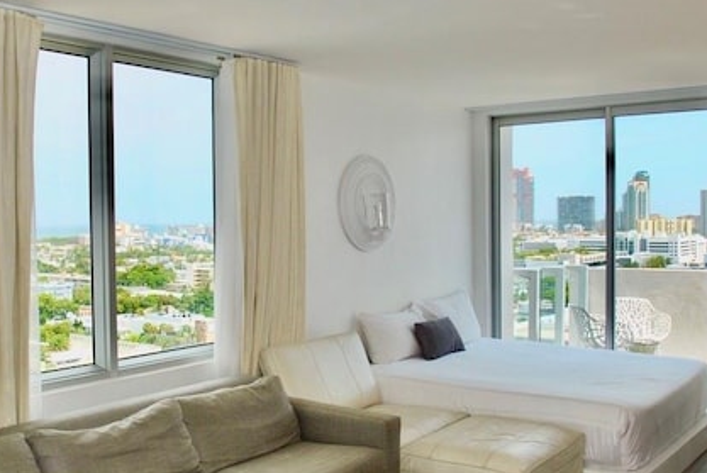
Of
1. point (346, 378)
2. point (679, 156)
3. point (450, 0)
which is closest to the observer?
point (450, 0)

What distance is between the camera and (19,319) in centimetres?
338

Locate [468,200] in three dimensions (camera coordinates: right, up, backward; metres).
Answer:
(1.03, 0.32, -7.25)

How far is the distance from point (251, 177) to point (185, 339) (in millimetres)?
1007

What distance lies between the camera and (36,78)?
11.5ft

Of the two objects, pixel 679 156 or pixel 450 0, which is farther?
pixel 679 156

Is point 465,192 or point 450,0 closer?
point 450,0

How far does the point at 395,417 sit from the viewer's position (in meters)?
3.97

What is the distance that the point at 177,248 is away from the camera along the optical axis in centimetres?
444

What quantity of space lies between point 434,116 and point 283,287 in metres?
2.56

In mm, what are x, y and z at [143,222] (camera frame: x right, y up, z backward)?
(-1131, 73, -4231)

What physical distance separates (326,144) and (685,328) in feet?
10.6

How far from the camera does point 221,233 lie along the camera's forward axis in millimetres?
4524

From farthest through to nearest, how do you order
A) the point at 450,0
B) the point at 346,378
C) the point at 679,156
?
the point at 679,156, the point at 346,378, the point at 450,0

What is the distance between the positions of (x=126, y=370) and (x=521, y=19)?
8.60ft

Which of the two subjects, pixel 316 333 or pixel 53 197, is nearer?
pixel 53 197

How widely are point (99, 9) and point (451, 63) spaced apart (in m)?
2.26

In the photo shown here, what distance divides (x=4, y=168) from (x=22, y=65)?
0.46 meters

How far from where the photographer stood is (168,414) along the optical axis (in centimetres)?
346

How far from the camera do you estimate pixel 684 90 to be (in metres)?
6.14

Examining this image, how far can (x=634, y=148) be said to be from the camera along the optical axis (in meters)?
6.57

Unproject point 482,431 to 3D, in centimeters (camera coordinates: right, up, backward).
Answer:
(68, -104, -427)

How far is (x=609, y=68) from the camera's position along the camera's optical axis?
17.3ft
